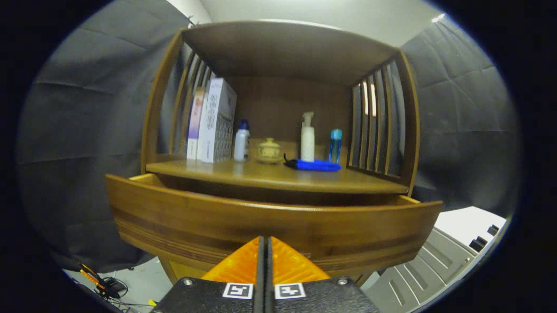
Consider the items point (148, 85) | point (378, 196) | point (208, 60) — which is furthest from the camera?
point (148, 85)

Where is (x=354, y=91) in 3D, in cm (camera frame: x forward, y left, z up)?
(58.5, -29.6, 28.8)

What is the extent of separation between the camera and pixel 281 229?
0.450 feet

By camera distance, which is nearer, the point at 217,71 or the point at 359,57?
the point at 359,57

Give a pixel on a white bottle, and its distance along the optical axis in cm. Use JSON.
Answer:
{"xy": [241, 141], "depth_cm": 47.5}

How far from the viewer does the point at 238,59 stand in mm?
459

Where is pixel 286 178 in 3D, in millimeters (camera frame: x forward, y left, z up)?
(305, -14, -45)

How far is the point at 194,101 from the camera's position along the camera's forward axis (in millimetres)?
429

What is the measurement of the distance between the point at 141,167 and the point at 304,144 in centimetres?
44.8

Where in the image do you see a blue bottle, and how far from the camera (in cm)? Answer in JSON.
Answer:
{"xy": [335, 145], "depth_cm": 53.2}

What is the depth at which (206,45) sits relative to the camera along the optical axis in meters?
0.36

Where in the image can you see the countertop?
(272,176)

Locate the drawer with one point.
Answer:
(272,221)

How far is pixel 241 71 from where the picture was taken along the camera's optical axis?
55.9 cm

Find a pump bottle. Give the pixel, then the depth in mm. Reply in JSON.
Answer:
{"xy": [307, 137], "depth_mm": 533}

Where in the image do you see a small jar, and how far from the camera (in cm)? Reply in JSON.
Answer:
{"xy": [268, 151], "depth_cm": 49.4}

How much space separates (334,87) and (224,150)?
500 mm

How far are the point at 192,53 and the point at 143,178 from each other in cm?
40.8

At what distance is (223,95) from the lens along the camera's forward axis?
0.42 metres

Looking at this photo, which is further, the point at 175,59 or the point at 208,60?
the point at 208,60

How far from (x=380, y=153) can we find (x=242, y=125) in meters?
0.40

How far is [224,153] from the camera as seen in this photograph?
49.6 cm

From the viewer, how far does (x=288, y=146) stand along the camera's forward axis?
24.39 inches
